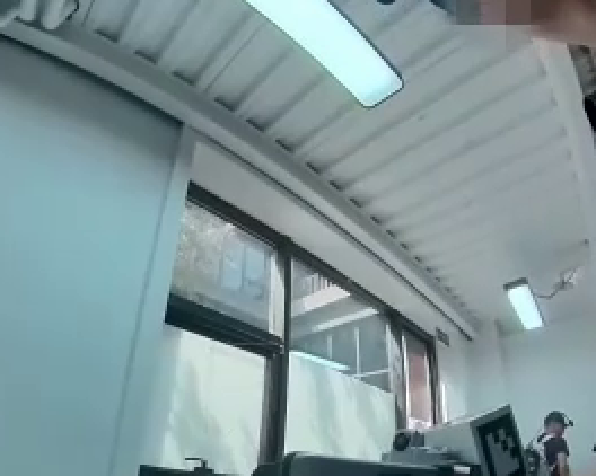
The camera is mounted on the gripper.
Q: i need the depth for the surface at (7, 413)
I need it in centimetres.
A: Roughly 65.1 cm.
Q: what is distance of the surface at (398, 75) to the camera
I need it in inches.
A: Maybe 55.7 in.
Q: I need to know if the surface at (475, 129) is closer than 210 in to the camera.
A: Yes.
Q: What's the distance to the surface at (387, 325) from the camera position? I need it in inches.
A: Maybe 131.3 in.
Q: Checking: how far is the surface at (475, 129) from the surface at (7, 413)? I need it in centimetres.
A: About 268.3 cm, straight-line.
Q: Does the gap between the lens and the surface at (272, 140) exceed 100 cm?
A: Yes.
